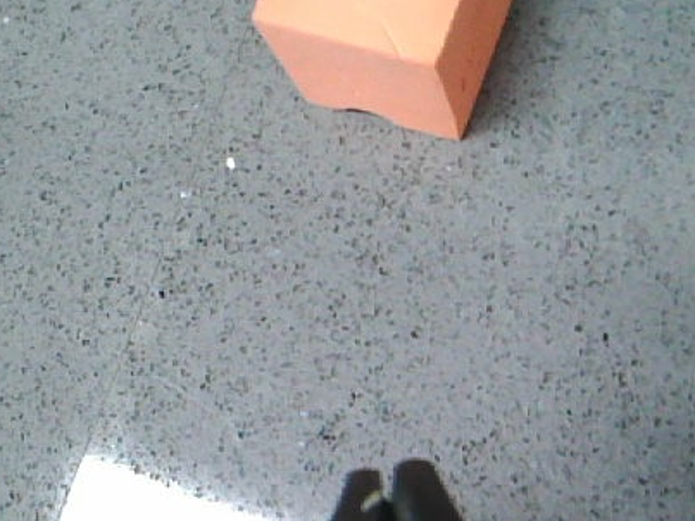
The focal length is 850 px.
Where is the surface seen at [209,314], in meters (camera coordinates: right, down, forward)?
(-0.050, 0.020, 0.313)

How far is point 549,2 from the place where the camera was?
31.2cm

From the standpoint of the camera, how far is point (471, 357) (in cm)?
28.6

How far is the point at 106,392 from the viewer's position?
0.32 m

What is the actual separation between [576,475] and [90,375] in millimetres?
178

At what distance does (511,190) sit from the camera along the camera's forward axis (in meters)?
0.30

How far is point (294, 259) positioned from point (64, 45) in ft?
0.45

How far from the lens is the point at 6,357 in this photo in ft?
1.07

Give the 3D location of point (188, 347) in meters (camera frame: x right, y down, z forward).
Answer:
(-0.058, 0.032, 0.311)

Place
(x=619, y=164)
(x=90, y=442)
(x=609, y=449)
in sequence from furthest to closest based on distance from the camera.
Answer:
(x=90, y=442)
(x=619, y=164)
(x=609, y=449)

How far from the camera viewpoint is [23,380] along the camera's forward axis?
324mm

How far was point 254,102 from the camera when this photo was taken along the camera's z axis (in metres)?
0.33

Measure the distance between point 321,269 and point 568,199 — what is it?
0.297 feet

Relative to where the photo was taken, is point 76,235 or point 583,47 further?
point 76,235

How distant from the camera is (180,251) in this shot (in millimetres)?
322

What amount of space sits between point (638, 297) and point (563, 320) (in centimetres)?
2.6

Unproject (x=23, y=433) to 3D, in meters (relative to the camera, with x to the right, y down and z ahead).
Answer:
(-0.119, 0.064, 0.318)

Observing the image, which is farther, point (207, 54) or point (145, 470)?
point (207, 54)

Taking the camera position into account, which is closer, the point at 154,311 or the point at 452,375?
the point at 452,375

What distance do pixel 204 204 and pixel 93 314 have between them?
0.06 m

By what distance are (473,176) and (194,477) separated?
0.14 m

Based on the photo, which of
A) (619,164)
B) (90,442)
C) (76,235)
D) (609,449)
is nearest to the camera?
(609,449)

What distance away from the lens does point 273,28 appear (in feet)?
0.89
